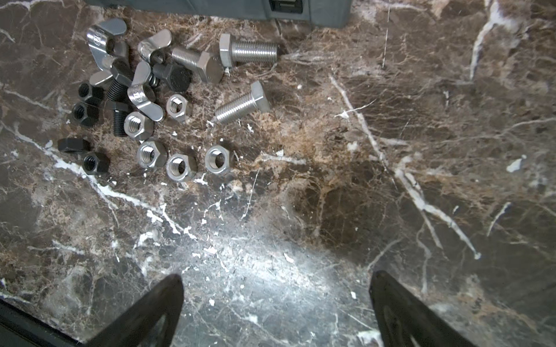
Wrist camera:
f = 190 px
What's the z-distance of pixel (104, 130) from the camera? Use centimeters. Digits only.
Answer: 21.6
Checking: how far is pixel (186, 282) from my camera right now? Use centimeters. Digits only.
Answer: 18.7
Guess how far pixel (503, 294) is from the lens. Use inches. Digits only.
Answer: 5.5
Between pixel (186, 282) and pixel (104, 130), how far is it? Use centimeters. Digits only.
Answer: 17.9
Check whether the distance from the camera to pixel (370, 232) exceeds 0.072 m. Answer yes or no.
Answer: yes
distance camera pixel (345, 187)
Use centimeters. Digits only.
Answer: 16.4
